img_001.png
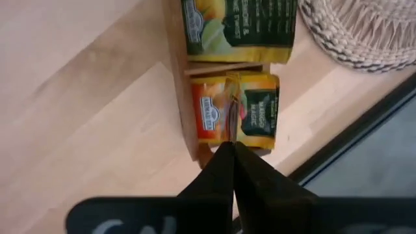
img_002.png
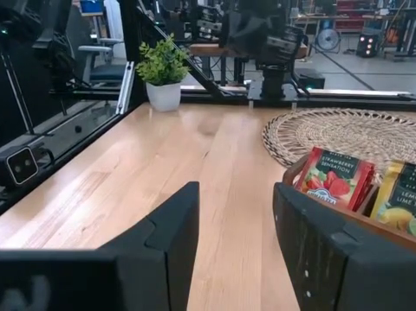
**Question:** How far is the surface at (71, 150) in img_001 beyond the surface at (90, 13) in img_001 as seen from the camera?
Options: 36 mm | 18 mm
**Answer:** 36 mm

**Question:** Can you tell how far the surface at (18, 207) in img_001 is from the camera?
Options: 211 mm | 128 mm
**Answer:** 211 mm

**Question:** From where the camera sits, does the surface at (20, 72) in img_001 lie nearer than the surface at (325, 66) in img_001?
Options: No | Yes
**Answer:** Yes

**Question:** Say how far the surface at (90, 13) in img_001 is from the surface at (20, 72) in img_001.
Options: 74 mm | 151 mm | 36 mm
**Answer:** 74 mm

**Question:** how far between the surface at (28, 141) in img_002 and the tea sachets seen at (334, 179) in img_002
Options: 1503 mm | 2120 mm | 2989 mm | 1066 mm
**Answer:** 2989 mm

